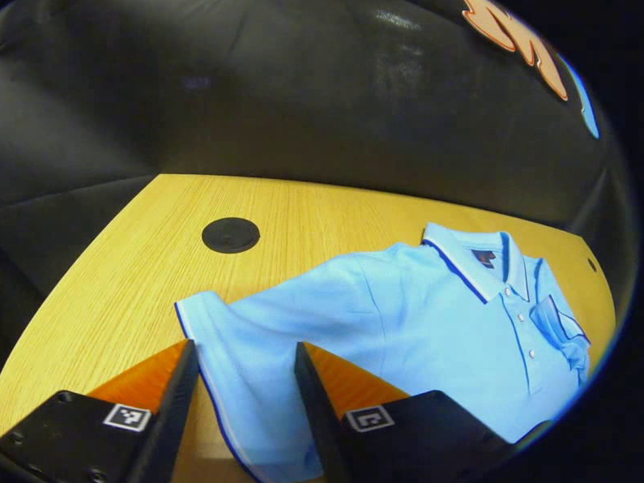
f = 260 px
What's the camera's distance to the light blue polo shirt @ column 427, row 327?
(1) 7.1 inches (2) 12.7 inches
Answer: (1) 7.1 inches
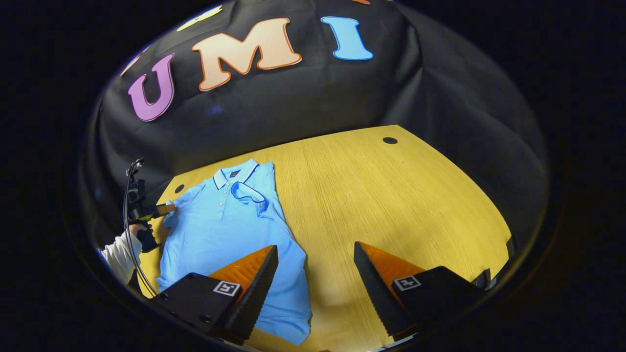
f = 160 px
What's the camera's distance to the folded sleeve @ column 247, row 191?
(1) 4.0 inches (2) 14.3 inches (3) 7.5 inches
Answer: (2) 14.3 inches
